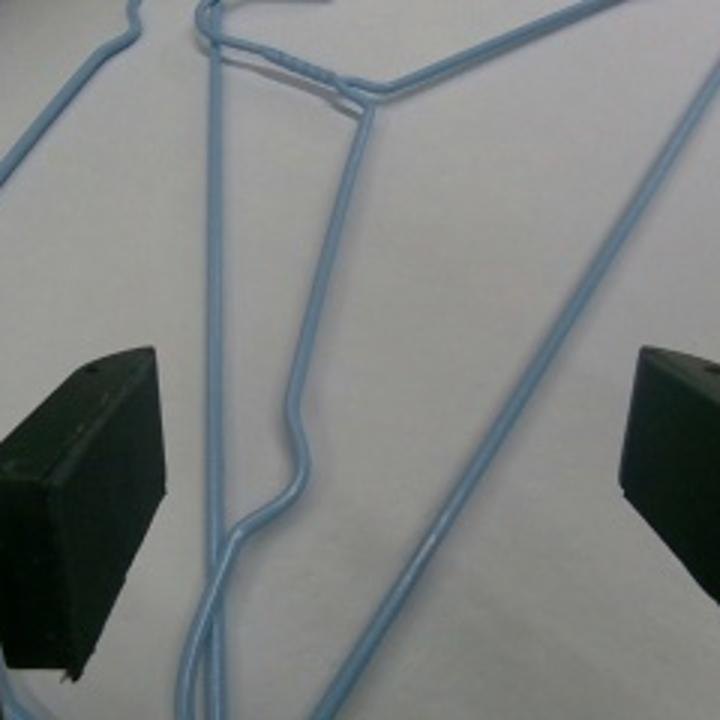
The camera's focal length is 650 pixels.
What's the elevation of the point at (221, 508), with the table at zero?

0 mm.

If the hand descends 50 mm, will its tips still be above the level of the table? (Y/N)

Y.

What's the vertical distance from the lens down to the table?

165 mm.

